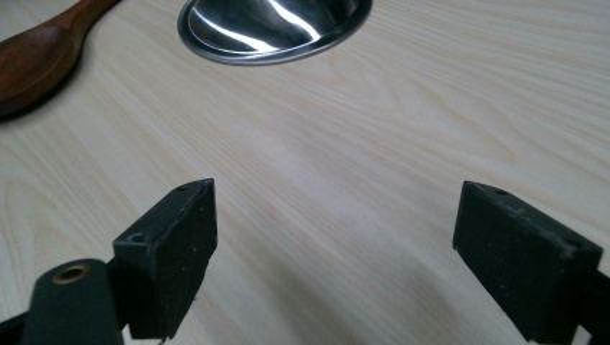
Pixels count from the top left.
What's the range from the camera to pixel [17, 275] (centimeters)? about 13.7 cm
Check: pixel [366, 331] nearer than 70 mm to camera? no
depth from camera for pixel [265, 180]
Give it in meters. about 0.150 m
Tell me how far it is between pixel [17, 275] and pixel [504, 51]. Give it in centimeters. about 27.5 cm
